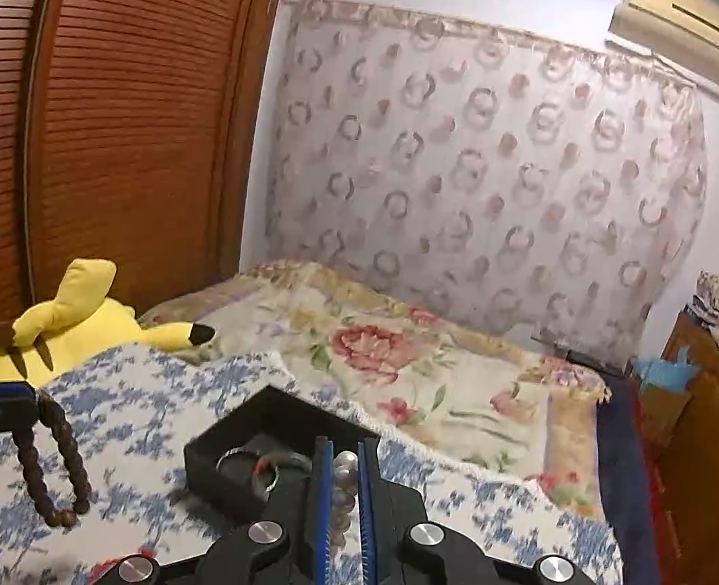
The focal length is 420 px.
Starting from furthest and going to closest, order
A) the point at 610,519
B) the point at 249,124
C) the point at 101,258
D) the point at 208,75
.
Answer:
1. the point at 249,124
2. the point at 208,75
3. the point at 101,258
4. the point at 610,519

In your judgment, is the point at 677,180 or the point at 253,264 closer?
the point at 677,180

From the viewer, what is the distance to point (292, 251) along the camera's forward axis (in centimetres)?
242.4

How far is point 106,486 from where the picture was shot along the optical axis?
301 millimetres

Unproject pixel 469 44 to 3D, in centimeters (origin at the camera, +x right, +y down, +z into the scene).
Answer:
(55.2, -126.0, 177.2)

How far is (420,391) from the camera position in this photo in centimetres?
105.7

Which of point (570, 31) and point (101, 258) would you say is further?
point (570, 31)

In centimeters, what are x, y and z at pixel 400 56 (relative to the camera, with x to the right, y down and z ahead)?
(21.6, -123.1, 190.6)

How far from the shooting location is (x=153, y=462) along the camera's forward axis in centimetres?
34.5

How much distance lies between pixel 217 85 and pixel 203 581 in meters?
1.405

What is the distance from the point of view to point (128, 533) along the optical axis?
0.262m

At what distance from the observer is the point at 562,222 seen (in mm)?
1861

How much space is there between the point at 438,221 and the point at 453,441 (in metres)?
1.399

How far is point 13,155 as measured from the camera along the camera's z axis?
2.119ft

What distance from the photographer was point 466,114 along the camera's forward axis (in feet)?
6.201

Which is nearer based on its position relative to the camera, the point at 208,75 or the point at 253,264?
the point at 208,75

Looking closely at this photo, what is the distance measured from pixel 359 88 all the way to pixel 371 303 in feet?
4.079

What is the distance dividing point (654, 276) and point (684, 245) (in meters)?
0.247

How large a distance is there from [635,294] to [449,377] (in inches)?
51.55

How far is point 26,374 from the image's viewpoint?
0.528m

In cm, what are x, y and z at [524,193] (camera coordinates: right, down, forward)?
(80.2, -50.1, 190.0)

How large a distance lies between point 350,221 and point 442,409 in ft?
4.734

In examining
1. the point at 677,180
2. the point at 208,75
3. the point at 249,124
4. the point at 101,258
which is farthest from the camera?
the point at 249,124
